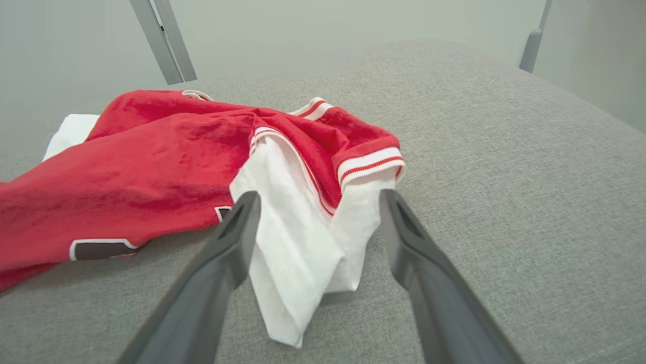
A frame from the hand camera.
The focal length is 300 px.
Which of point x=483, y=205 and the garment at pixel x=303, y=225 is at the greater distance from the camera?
point x=483, y=205
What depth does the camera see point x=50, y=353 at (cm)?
16.0
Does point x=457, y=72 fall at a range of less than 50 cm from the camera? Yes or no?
yes
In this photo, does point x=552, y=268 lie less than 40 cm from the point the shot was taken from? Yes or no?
yes
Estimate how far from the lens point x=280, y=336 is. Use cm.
16.1
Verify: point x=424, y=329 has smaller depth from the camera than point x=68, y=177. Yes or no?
yes
